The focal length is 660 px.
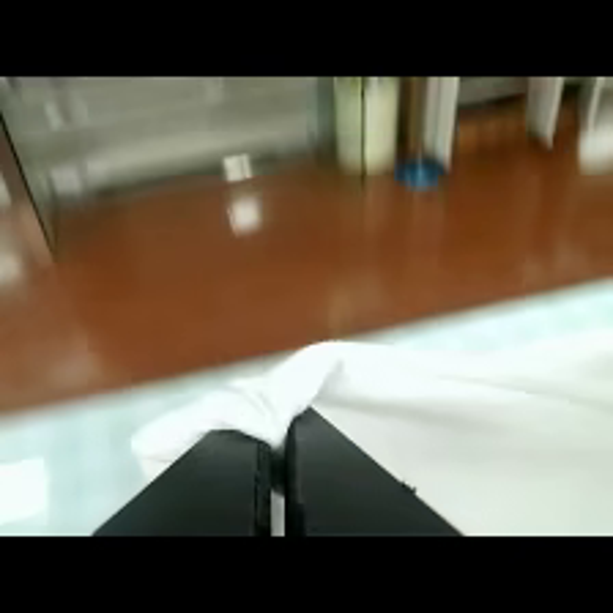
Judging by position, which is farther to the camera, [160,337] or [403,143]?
[403,143]

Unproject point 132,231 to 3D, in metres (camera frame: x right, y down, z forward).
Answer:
(-0.288, -0.162, 1.239)

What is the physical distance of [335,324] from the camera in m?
1.01

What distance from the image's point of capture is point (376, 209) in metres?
1.24

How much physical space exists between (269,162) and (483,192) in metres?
0.44

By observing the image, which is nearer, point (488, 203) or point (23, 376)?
point (23, 376)

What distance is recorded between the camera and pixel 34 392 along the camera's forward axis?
3.056ft

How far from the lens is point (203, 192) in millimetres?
1326

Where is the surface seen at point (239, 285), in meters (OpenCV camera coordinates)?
(-0.077, -0.051, 1.092)

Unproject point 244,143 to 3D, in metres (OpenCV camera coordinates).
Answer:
(-0.085, -0.363, 1.375)

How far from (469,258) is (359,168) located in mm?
357

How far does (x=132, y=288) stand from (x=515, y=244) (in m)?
0.66

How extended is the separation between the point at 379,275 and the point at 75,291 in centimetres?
51.1

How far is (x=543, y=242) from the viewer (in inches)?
44.45

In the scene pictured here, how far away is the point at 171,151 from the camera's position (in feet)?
4.41

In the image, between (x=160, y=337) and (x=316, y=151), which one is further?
(x=316, y=151)

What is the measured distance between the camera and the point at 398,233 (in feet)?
3.85

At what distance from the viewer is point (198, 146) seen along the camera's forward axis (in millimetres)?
1353

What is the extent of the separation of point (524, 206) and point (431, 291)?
0.31 m

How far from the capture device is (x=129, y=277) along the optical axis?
1130 mm

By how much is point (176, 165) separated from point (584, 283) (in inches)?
32.06
